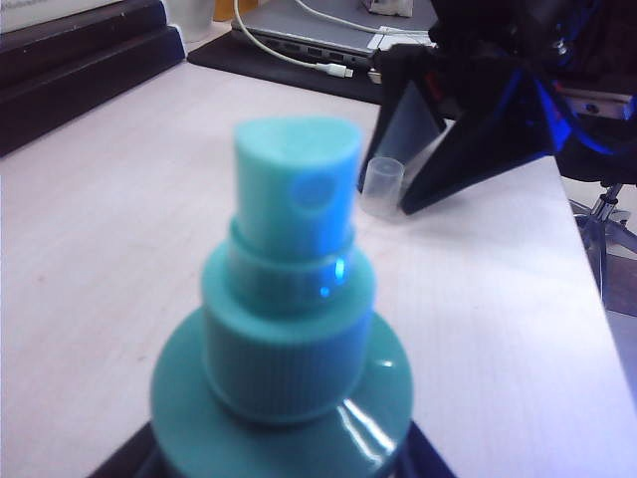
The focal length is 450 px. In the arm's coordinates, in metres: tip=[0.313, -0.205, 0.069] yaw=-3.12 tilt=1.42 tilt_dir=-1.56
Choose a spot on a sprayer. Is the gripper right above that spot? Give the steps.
Sprayer: at (283, 398)
Spot straight below the gripper: (282, 421)
Error right in the picture: about 0.002 m
Error up in the picture: about -0.013 m (as if seen from straight overhead; perspective puts the point's pixel above the landing spot)
Picture right, in the arm's axes = (cos(yaw), sin(yaw)) = (cos(-3.12), sin(-3.12)) = (-1.000, -0.022)
Picture up, in the arm's axes = (-sin(yaw), cos(yaw)) = (0.022, -1.000)
Move = error right * picture right + error up * picture up = 0.002 * (-1.000, -0.022) + (-0.013) * (0.022, -1.000) = (-0.002, 0.013) m
Target = tip + move = (0.313, -0.205) + (-0.002, 0.013) = (0.311, -0.192) m
Length of the move = sqrt((-0.002)^2 + 0.013^2) = 0.013 m
Lined up (within 0.02 m)? 0.013 < 0.02, so yes
